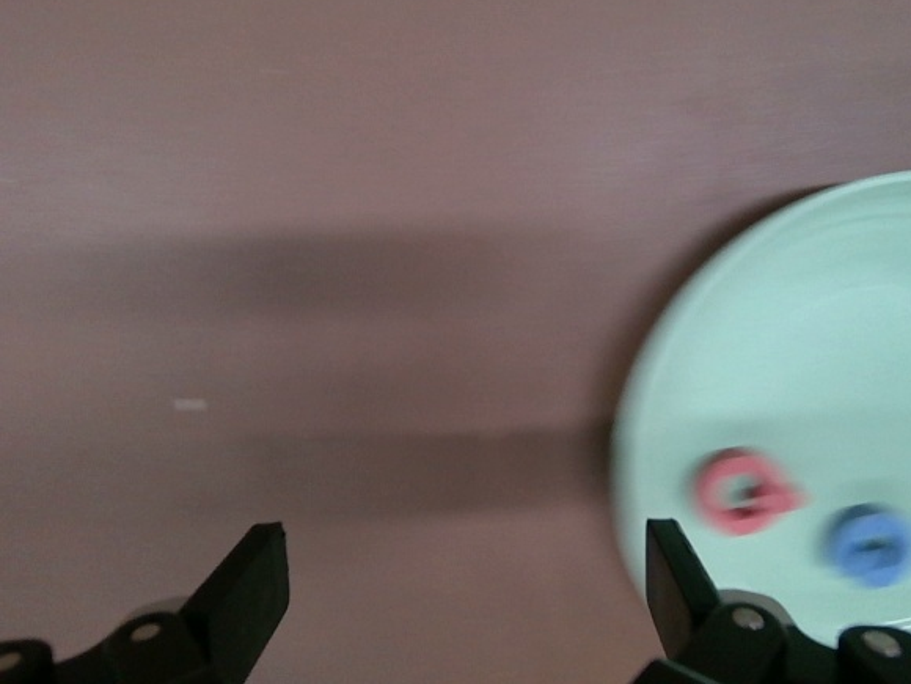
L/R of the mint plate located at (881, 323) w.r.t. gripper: right
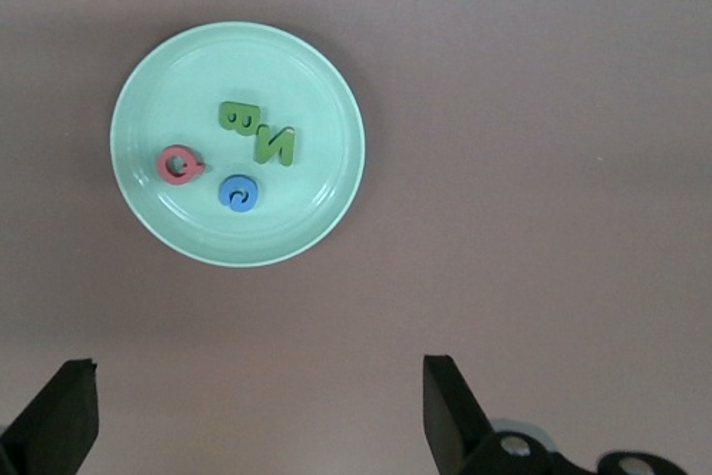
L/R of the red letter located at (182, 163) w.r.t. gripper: left
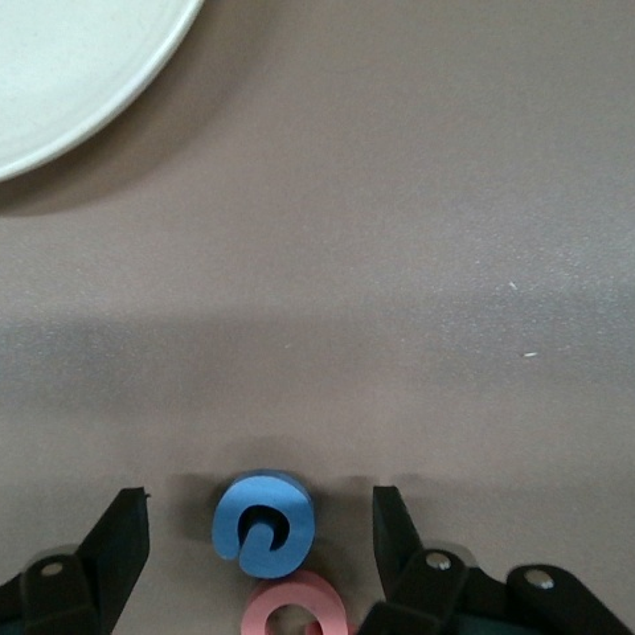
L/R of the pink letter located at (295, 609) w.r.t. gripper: right
